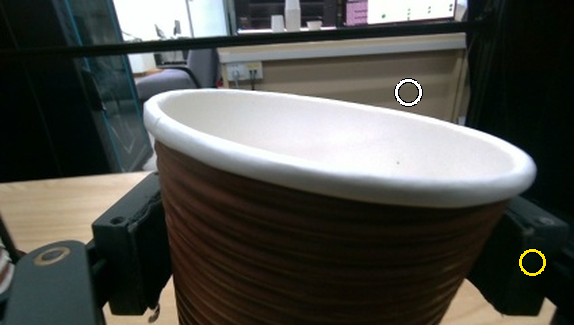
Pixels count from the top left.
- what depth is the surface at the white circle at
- ~1523 millimetres
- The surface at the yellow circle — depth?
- ~65 millimetres
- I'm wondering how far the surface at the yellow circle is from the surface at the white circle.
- ~1614 millimetres
